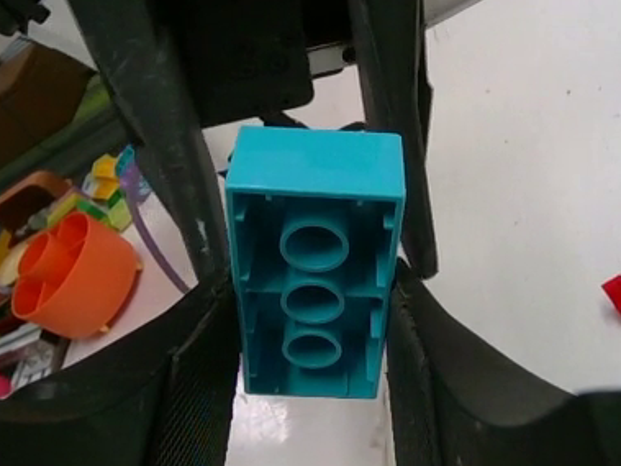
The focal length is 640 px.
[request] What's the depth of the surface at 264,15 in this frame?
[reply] 0.179 metres
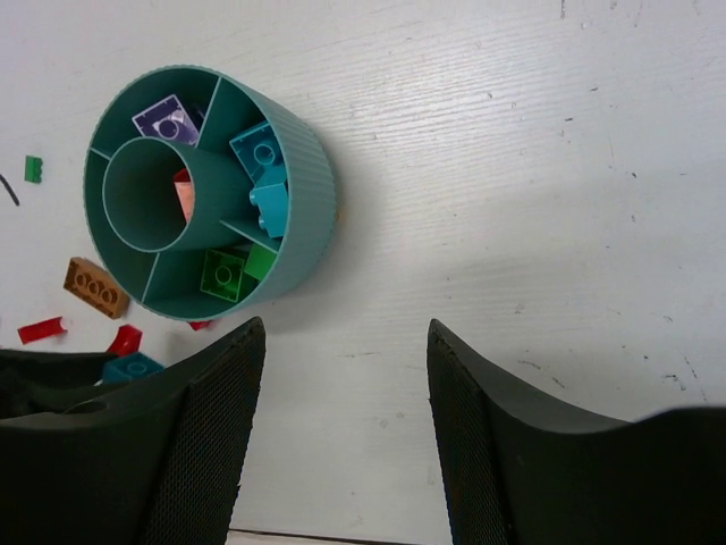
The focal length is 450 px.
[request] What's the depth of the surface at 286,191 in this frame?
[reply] 0.248 metres
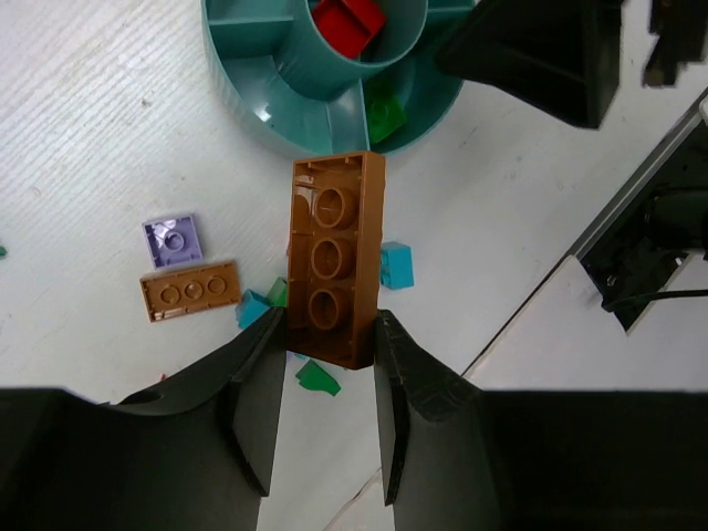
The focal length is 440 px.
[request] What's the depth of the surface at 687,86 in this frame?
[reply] 0.428 metres
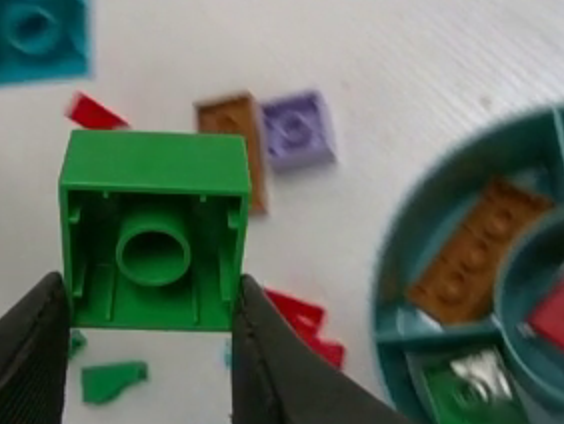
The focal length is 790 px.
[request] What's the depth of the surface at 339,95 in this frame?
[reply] 0.413 metres
